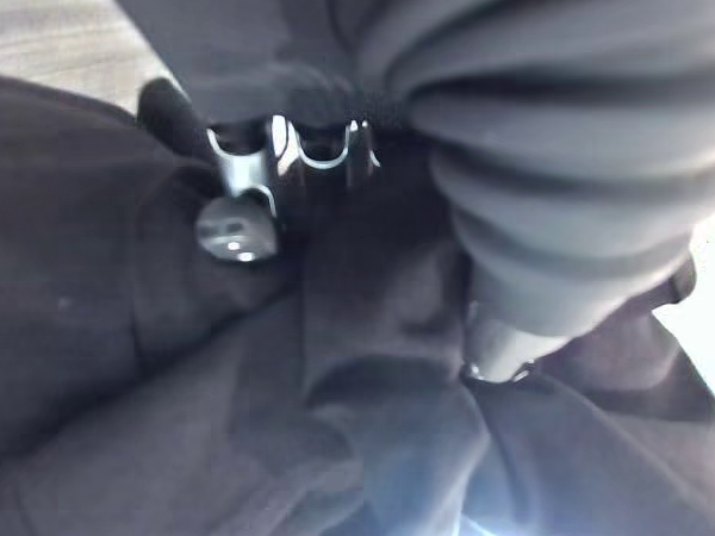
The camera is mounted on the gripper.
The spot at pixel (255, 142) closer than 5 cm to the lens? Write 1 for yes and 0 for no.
0
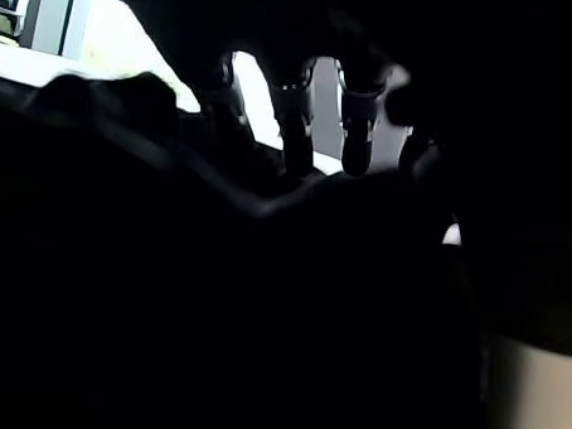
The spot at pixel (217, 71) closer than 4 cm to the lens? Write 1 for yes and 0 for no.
0
